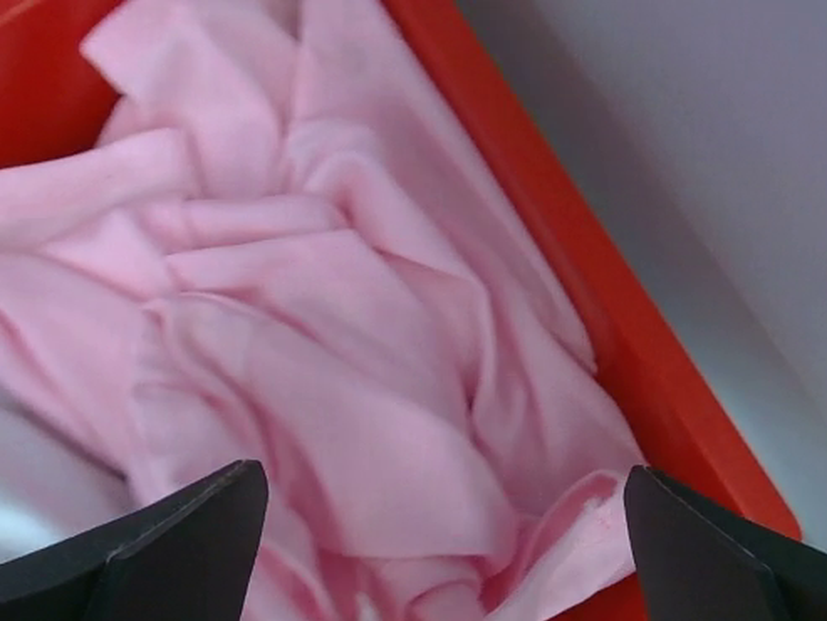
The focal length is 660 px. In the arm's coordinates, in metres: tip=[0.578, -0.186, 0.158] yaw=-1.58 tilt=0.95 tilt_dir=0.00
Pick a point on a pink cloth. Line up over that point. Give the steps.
Pink cloth: pixel (284, 272)
Going straight down, the gripper lands at: (445, 473)
Offset right in the image ≈ -0.053 m
Offset up in the image ≈ 0.065 m
Image right, in the arm's axes = (cos(yaw), sin(yaw)) = (cos(-1.58), sin(-1.58)) = (-0.009, -1.000)
Image up, in the arm's axes = (-sin(yaw), cos(yaw)) = (1.000, -0.009)
Move = offset right × image right + offset up × image up = -0.053 × (-0.009, -1.000) + 0.065 × (1.000, -0.009) = (0.065, 0.052) m
Goal = tip + move = (0.578, -0.186) + (0.065, 0.052) = (0.643, -0.134) m
Distance to move = √(0.065² + 0.052²) = 0.083 m
Lined up before moving (within 0.02 m)? 0.083 ≥ 0.02, so no
